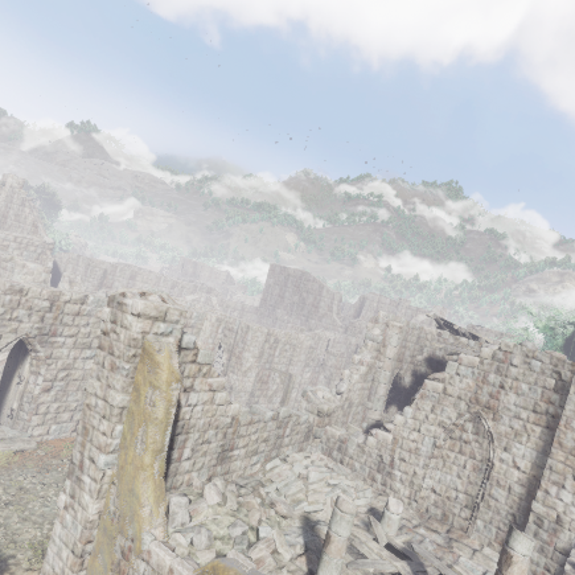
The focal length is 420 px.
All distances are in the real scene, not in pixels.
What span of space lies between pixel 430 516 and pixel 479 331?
3034 cm

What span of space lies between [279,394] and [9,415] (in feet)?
53.6

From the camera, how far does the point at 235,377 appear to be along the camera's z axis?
27.4 m

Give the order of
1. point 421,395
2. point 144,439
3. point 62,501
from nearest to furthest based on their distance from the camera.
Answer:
point 144,439, point 62,501, point 421,395

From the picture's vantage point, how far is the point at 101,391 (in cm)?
1076

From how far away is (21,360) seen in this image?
61.3 ft

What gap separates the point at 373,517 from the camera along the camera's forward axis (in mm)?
12997

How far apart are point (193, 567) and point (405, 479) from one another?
9420mm

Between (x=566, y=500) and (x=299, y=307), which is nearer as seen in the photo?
(x=566, y=500)

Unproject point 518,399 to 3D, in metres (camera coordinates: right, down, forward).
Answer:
(8.11, 3.96, 13.80)

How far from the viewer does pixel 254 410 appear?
51.1 feet

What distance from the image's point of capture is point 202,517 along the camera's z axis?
11104 millimetres

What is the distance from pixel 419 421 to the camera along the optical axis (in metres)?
15.7

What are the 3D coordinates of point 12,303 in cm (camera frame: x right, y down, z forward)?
(-1008, 66, 1714)

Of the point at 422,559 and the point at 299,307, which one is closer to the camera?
the point at 422,559

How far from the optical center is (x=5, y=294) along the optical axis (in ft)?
55.5

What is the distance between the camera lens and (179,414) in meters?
12.1

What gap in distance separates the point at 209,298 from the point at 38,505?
1322 inches

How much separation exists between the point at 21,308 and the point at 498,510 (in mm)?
18846

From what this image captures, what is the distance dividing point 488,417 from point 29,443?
17780 millimetres

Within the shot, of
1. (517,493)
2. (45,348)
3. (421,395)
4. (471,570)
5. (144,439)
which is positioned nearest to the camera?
(144,439)

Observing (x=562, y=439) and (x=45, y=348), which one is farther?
(x=45, y=348)

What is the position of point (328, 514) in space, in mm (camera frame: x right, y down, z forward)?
(1397, 7430, 13511)
